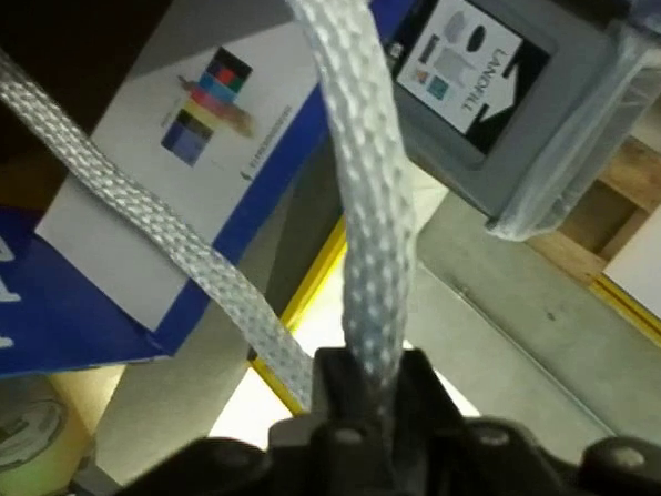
Which one is farther, camera-wise: the surface at (114, 402) or the surface at (454, 62)? Reply in plain English. Answer: The surface at (114, 402) is further.
Assess if the surface at (309, 71) is at a larger distance from the camera than the surface at (453, 267). Answer: Nope.
Estimate depth: the surface at (74, 344). Reply in plain English. Answer: That's 27.3 cm.
At what distance from the camera does the surface at (160, 123) appear? Reply in plain English. Answer: Around 29.4 cm.
